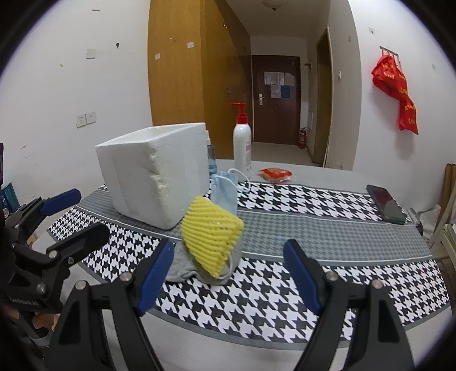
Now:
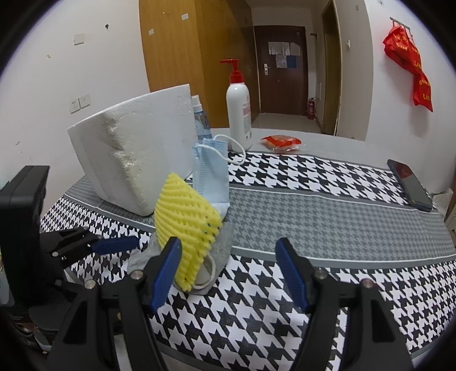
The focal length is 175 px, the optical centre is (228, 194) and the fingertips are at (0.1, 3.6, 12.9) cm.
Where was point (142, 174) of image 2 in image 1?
[170, 195]
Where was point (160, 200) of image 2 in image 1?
[189, 216]
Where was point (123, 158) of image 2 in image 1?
[158, 181]
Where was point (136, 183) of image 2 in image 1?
[165, 202]
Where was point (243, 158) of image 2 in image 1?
[244, 187]
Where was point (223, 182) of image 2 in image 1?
[233, 205]
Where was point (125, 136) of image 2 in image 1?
[161, 164]
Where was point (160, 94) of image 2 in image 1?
[185, 131]
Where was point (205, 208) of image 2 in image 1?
[233, 219]
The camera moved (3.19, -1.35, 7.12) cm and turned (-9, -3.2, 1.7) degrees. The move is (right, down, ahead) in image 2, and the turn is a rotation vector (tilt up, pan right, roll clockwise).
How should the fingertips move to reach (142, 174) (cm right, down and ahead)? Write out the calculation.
In image 1: (170, 195)
Lens distortion: too large to triangulate
Estimated depth: about 21.1 cm
Right of the camera: about -11.4 cm
Down from the camera: about -2.6 cm
Offset = (right, down, depth) - fingertips = (-11.4, -2.6, 21.1) - (0.1, 3.6, 12.9) = (-11.5, -6.2, 8.2) cm
Would closing now pinch that exact spot? no
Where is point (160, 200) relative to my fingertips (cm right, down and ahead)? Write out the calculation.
In image 1: (189, 216)
Lens distortion: small
With the camera's turn undone = (189, 216) rotated by (9, 3.2, -1.7) degrees = (200, 189)
Shift in x = 200 - 160 = 40 px
Pixels from centre = 200 - 228 = -28 px
Depth = (focal length * move right - pixels from centre * move ahead) / shift = (175 * 3.19 - (-28) * 7.12) / 40 = (558.25 - (-199.36)) / 40 = 757.61 / 40 = 18.9 cm
Right of the camera: about -7.7 cm
Down from the camera: about 0.7 cm
Offset = (right, down, depth) - fingertips = (-7.7, 0.7, 18.9) - (0.1, 3.6, 12.9) = (-7.8, -2.9, 6.0) cm
Would closing now pinch that exact spot? no
